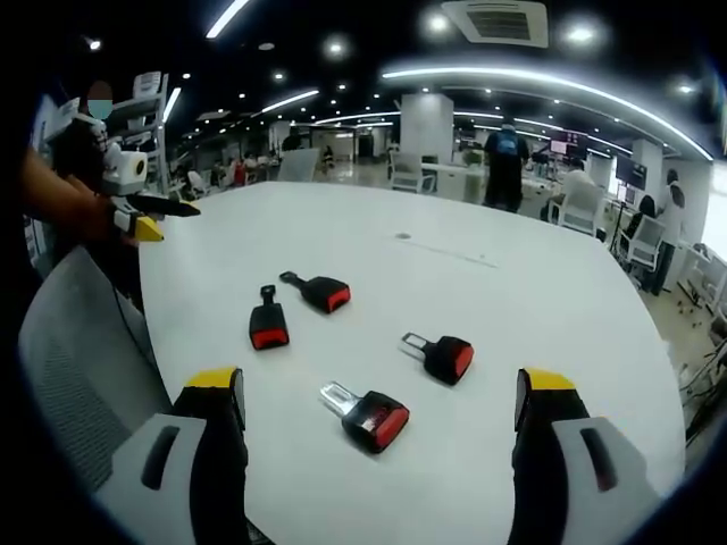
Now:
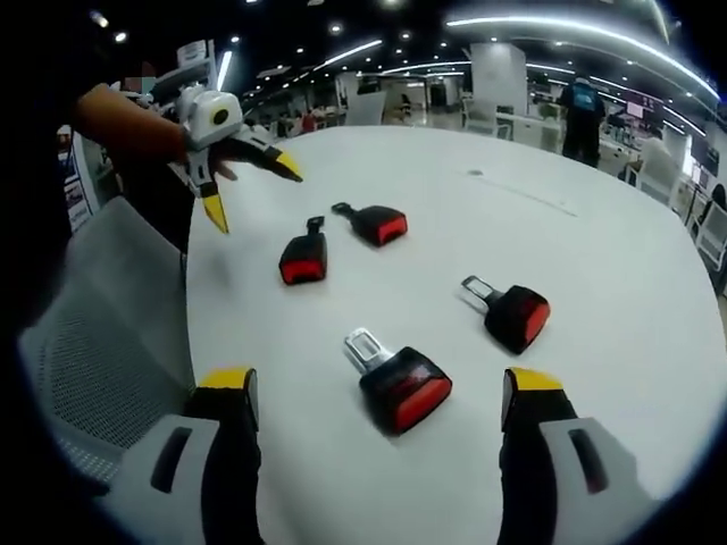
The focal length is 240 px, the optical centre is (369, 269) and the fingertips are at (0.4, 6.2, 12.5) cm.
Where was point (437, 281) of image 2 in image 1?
[381, 339]
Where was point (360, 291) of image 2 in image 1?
[321, 352]
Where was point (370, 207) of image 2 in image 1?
[317, 278]
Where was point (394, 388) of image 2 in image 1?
[368, 420]
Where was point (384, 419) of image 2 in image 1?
[364, 447]
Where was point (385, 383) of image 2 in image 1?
[360, 418]
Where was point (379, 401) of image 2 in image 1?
[359, 433]
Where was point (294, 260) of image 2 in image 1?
[262, 329]
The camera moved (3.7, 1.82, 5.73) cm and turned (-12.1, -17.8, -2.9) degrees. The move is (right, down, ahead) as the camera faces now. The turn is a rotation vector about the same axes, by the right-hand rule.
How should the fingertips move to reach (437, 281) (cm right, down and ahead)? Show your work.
Same point in image 1: (381, 339)
Lens distortion: too large to triangulate
Depth by eye ~ 24.3 cm
Right of the camera ~ 7.1 cm
Down from the camera ~ 1.2 cm
Offset = (right, down, depth) - fingertips = (7.1, 1.2, 24.3) - (0.4, 6.2, 12.5) = (6.7, -5.0, 11.8) cm
Between the fingers? no
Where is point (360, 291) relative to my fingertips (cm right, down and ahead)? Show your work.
Same point in image 1: (321, 352)
Lens distortion: too large to triangulate
Depth by eye ~ 24.7 cm
Right of the camera = (x - centre x) * depth / focal length = (360 - 369) * 24.7 / 240 = -0.9 cm
Down from the camera = (y - centre y) * depth / focal length = (291 - 269) * 24.7 / 240 = 2.3 cm
Offset = (right, down, depth) - fingertips = (-0.9, 2.3, 24.7) - (0.4, 6.2, 12.5) = (-1.3, -3.9, 12.2) cm
Between the fingers? no
